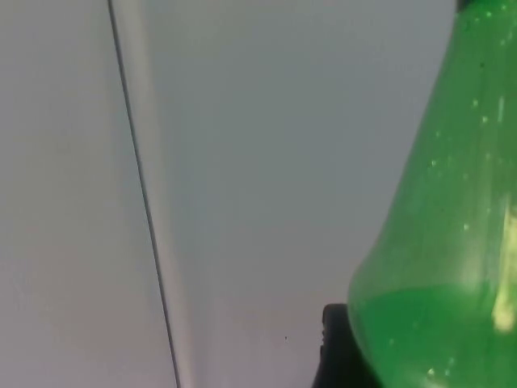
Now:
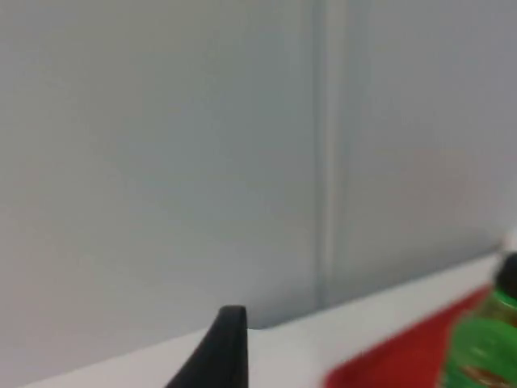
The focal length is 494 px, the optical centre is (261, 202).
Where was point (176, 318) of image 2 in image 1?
out of view
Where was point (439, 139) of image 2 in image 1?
[315, 228]
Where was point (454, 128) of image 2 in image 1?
[329, 213]
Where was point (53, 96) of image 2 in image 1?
out of view
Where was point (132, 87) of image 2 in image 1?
out of view
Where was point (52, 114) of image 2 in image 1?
out of view
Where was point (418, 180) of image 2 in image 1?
[306, 282]
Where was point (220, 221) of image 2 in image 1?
[34, 370]
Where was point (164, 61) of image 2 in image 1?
out of view
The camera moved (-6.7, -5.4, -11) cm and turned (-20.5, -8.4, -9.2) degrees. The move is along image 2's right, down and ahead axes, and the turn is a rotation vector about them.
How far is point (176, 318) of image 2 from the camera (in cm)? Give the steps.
In image 1: out of view, so can't triangulate
Depth by eye: about 53.7 cm
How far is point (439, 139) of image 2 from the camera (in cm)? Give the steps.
In image 1: (315, 228)
Lens distortion: small
Corrected for the turn = (315, 228) rotated by (20.5, 8.4, 9.2) degrees = (404, 60)
Shift in y = 60 - 139 = -79 px
Pixels from centre = 60 - 202 = -142 px
Depth = (focal length * move down - pixels from centre * move ahead) / shift = (494 * (-5.4) - (-142) * (-11)) / (-79) = (-2667.6 - 1562) / (-79) = -4229.6 / (-79) = 53.5 cm
